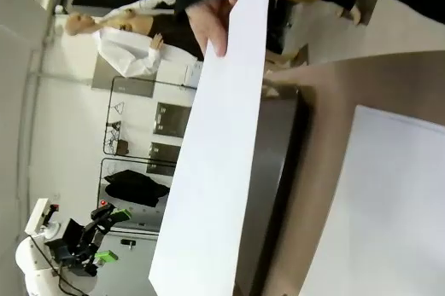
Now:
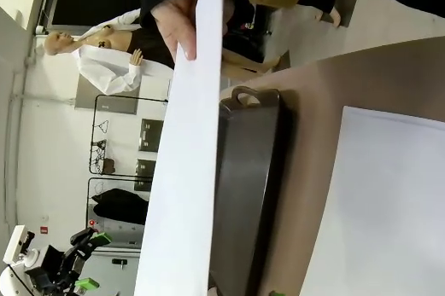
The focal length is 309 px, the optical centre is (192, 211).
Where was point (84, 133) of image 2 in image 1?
[99, 113]
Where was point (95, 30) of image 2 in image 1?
[116, 13]
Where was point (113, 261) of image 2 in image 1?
[121, 241]
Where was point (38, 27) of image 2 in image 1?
[58, 7]
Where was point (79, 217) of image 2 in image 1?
[91, 196]
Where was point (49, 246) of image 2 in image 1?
[71, 219]
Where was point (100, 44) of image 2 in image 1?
[121, 27]
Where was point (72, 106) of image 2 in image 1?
[88, 86]
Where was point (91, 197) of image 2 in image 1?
[104, 177]
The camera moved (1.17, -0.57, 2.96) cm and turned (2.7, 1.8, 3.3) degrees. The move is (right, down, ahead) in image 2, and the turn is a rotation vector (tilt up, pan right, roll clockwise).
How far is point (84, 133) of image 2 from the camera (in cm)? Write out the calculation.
Same point in image 1: (99, 113)
Lens distortion: too large to triangulate
Depth by eye ≈ 388.7 cm
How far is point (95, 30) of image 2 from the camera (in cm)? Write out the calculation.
Same point in image 1: (116, 13)
Lens distortion: too large to triangulate
Depth by eye ≈ 177.9 cm
